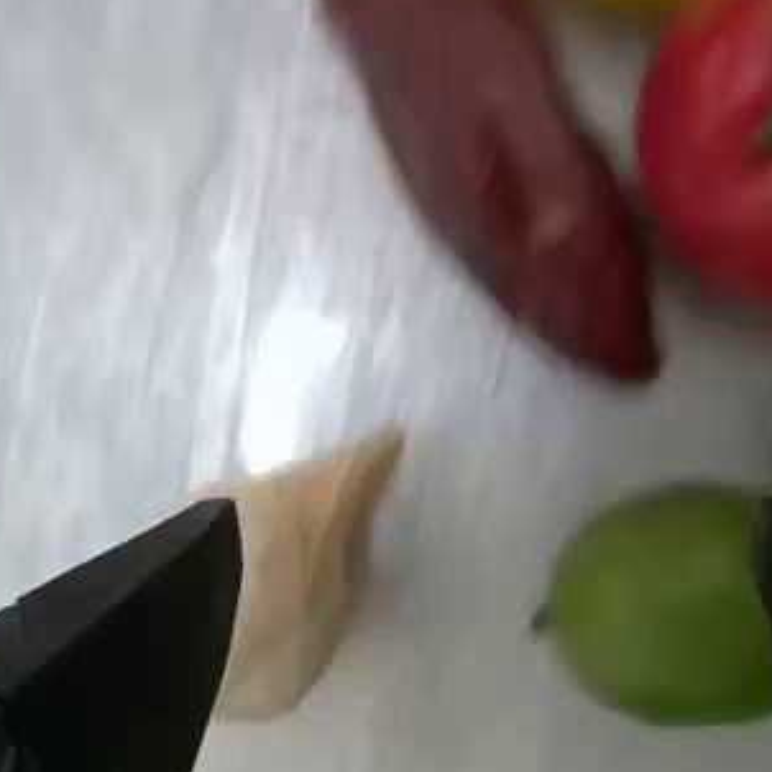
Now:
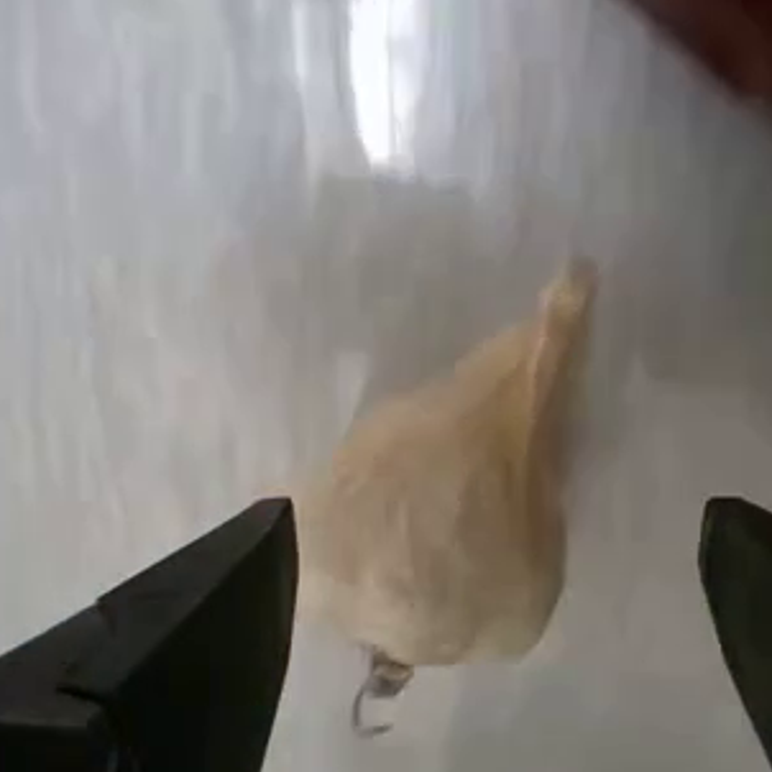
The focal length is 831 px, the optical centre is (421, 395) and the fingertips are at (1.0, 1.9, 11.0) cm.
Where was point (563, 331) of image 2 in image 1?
[368, 460]
